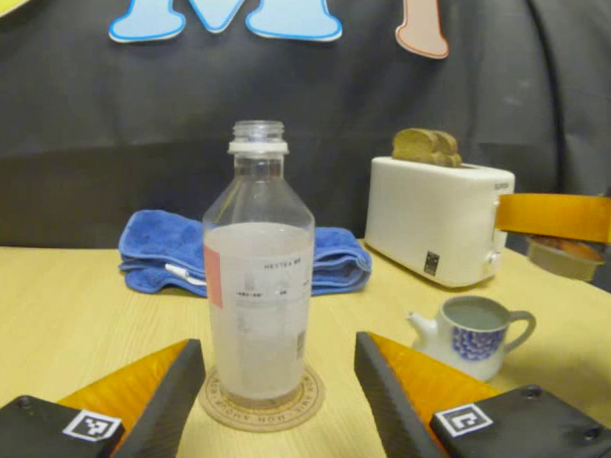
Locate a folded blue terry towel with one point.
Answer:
[341, 263]

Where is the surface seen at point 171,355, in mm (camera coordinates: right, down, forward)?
(-56, 64, 121)

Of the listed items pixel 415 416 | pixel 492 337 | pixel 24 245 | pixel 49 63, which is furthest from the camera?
pixel 24 245

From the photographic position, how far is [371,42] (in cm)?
46.5

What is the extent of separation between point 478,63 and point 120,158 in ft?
2.373

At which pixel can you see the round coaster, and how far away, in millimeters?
(260, 405), 198 millimeters

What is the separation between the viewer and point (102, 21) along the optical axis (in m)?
0.326

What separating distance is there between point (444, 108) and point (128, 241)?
0.606m

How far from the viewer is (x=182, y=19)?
368 millimetres

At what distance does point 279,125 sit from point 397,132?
0.421 m

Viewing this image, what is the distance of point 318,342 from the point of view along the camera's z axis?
30.4 cm

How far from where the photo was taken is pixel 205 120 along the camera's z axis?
0.435m

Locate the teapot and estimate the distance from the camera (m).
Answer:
(471, 334), 0.204 m

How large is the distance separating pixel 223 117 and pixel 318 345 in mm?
376

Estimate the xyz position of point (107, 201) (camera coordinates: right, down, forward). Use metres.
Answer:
(-0.308, -0.045, 0.431)

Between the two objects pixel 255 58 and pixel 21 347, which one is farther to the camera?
pixel 255 58

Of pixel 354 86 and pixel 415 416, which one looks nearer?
pixel 415 416

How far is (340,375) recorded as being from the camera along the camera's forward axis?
0.257m

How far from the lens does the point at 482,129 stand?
1.881 feet

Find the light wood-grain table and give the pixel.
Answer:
[7,319]

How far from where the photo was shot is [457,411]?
7.3 cm

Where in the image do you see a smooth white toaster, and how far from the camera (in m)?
(437,219), 0.412 m
